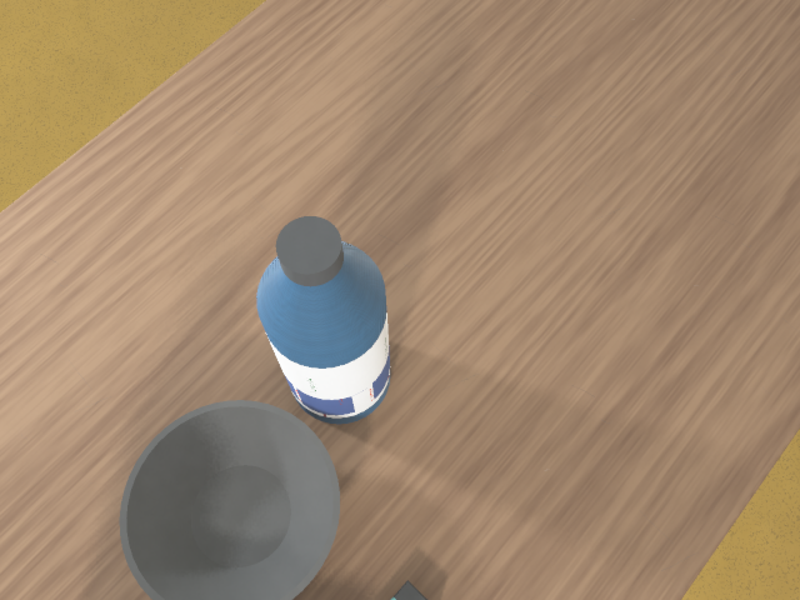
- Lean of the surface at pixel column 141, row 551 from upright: 38°
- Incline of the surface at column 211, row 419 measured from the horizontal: 52°
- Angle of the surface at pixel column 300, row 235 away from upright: 90°
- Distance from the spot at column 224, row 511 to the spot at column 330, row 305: 183 mm
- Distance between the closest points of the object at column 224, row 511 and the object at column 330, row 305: 12 mm
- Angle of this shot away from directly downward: 24°
